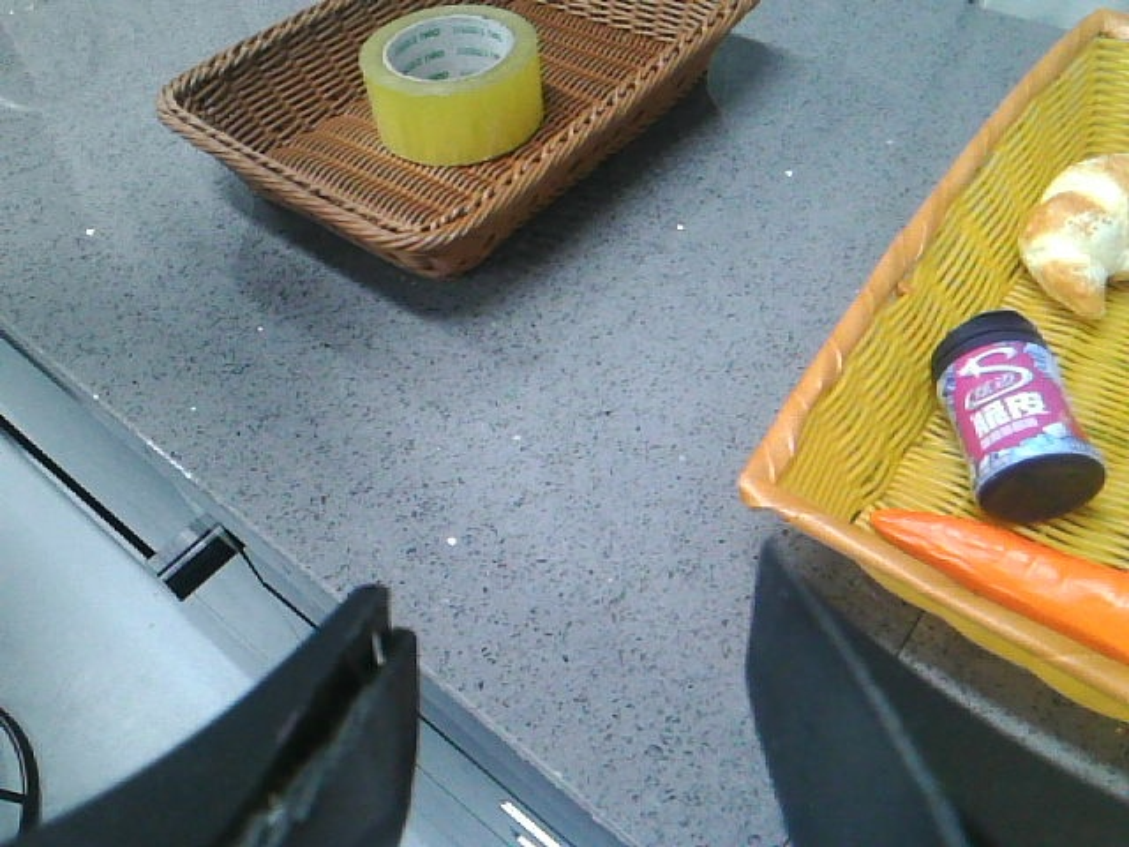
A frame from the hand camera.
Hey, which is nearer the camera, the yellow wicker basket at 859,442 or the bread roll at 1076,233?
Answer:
the yellow wicker basket
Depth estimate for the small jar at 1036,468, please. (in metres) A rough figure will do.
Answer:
0.33 metres
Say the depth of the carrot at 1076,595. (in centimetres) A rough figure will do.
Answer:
31 centimetres
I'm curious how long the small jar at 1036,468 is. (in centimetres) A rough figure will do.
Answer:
9 centimetres
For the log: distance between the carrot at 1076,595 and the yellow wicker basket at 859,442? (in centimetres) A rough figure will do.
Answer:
9 centimetres
